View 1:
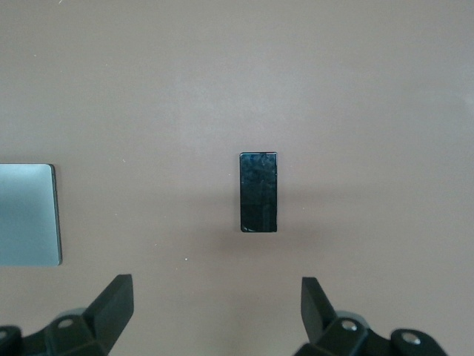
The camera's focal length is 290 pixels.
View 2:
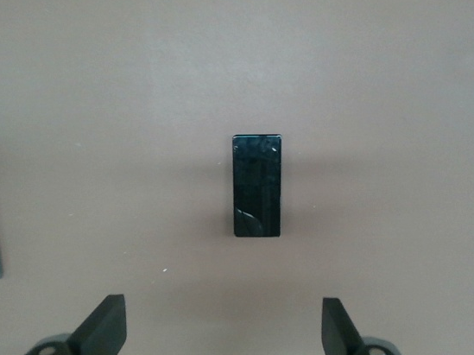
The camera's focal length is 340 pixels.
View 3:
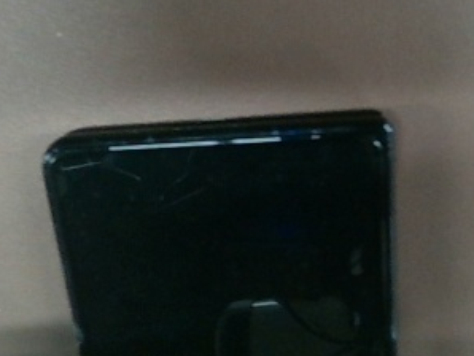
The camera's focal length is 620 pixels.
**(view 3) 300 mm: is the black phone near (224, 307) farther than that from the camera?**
No.

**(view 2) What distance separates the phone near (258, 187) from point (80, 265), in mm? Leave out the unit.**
313

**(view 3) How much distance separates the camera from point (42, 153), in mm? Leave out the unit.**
140

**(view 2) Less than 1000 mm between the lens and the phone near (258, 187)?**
Yes.

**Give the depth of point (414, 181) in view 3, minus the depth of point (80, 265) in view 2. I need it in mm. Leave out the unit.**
-407

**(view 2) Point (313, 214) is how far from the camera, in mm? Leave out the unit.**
520

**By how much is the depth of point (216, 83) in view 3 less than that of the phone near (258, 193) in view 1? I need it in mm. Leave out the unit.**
431

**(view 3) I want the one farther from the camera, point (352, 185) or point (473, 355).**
point (473, 355)

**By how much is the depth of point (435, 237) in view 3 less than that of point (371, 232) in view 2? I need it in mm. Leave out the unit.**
384

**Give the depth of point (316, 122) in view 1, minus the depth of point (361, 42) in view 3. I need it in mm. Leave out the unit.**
424

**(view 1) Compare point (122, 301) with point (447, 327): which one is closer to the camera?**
point (122, 301)

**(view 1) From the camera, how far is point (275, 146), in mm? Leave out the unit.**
558

